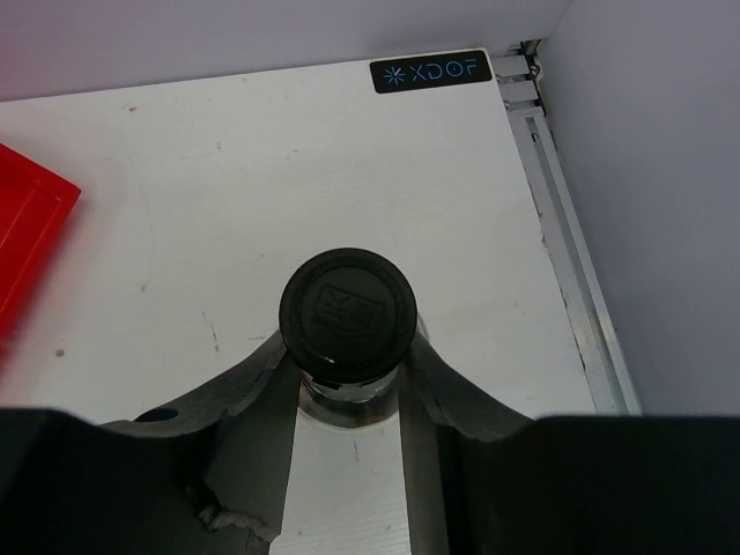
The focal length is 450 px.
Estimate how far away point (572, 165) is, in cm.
43.0
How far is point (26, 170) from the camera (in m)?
0.306
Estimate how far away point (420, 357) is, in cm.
11.1
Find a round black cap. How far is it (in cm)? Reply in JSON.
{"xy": [348, 305], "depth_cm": 11.4}
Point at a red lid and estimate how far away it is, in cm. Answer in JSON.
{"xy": [37, 199], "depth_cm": 31.6}
